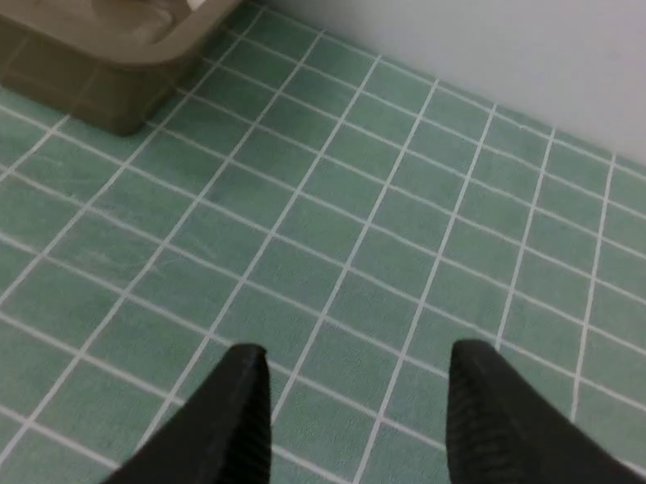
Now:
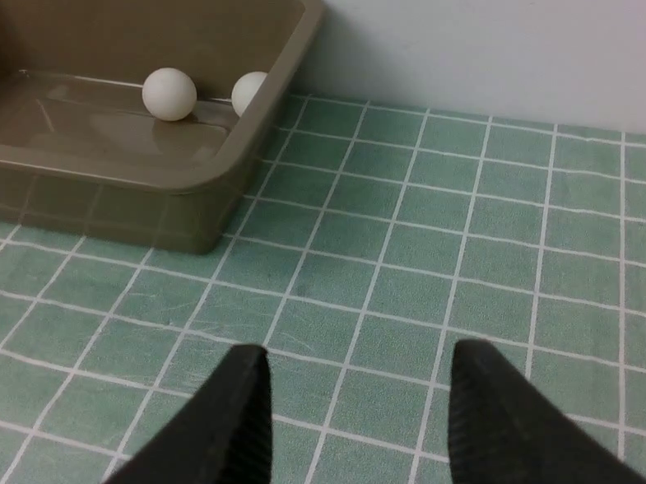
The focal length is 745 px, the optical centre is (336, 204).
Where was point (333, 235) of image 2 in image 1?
[259, 152]
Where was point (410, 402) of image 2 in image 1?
[297, 328]
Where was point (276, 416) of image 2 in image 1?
[163, 312]
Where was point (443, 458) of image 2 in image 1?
[316, 387]
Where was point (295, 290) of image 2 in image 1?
[208, 195]
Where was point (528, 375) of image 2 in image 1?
[413, 329]
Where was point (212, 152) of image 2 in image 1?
[154, 35]
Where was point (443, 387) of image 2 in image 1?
[332, 321]
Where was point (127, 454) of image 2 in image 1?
[3, 314]
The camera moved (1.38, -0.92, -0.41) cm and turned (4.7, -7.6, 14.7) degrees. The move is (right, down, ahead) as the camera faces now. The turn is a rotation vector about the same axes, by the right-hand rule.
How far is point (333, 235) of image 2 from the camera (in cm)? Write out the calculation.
In image 1: (259, 152)
Lens distortion: small
Corrected for the turn = (259, 152) rotated by (-4.7, 7.6, -14.7) degrees = (354, 221)
Disparity in x = 354 - 333 = 21 px
Pixels from centre = 354 - 336 = 18 px
Depth = (focal length * move right - pixels from centre * move ahead) / disparity = (745 * 1.38 - 18 * (-0.41)) / 21 = (1028.1 - (-7.38)) / 21 = 1035.48 / 21 = 49.3 cm
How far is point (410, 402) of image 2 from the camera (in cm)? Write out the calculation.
In image 1: (297, 328)
Lens distortion: small
Corrected for the turn = (297, 328) rotated by (-4.7, 7.6, -14.7) degrees = (437, 385)
Disparity in x = 437 - 410 = 27 px
Pixels from centre = 437 - 336 = 101 px
Depth = (focal length * move right - pixels from centre * move ahead) / disparity = (745 * 1.38 - 101 * (-0.41)) / 27 = (1028.1 - (-41.41)) / 27 = 1069.51 / 27 = 39.6 cm
